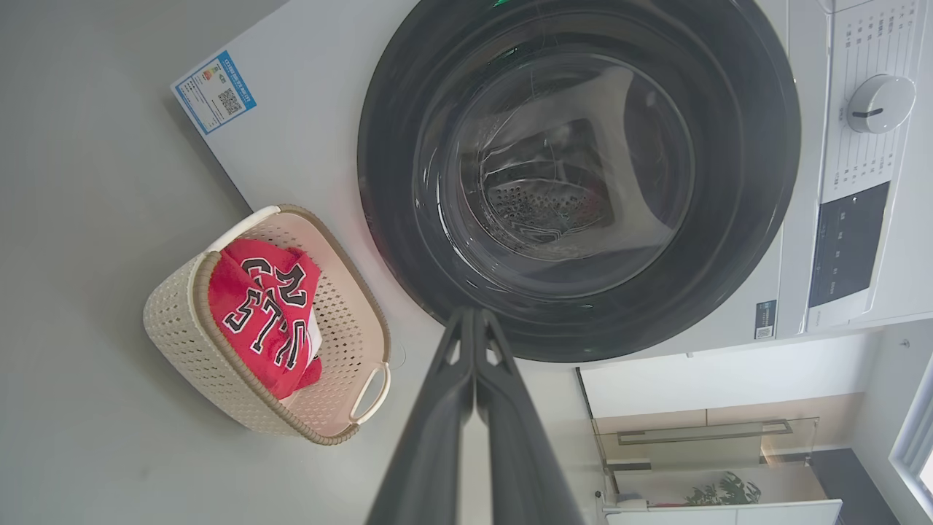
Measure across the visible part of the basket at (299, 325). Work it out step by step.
Physical size ≈ 22.3 cm
Opposite edges: (207, 397), (361, 278)
Size in the image = √((361 − 207)² + (397 − 278)²) = 195 px
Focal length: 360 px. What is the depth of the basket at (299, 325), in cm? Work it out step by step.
Distance = focal length × physical size / size in the image = 360 × 22.3 / 195 = 41.2 cm
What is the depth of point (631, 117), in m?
0.38
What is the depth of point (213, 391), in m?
0.35
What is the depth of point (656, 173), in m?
0.40
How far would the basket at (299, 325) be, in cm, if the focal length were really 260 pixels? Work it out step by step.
Distance = focal length × physical size / size in the image = 260 × 22.3 / 195 = 29.7 cm
